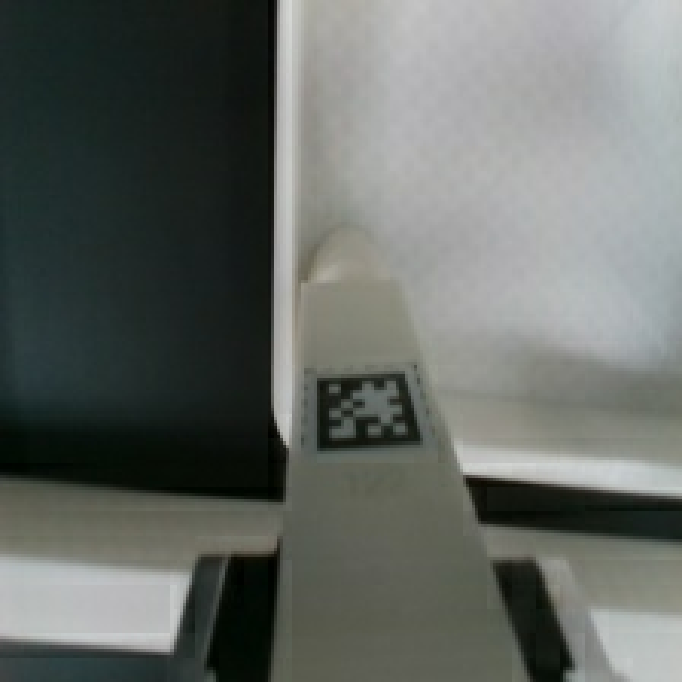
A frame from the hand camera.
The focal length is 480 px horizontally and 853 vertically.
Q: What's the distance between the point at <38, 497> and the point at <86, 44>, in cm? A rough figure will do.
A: 10 cm
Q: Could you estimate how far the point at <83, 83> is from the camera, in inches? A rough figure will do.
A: 7 in
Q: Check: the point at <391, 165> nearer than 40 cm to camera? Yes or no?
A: yes
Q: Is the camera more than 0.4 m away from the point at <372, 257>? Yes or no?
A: no
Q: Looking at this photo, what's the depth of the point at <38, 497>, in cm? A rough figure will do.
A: 19 cm
